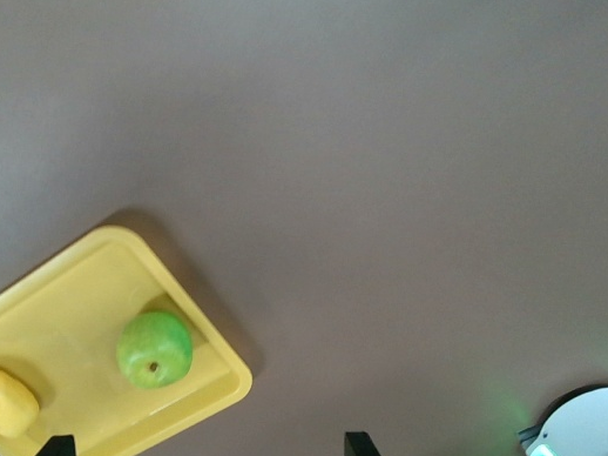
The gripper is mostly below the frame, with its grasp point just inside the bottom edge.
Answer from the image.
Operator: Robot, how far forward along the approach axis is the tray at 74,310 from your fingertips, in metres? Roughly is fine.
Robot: Only counting the approach direction, the tray at 74,310 is forward of the fingertip plane by 0.35 m.
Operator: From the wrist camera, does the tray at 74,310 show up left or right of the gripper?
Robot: In this image, the tray at 74,310 sits on the gripper's left.
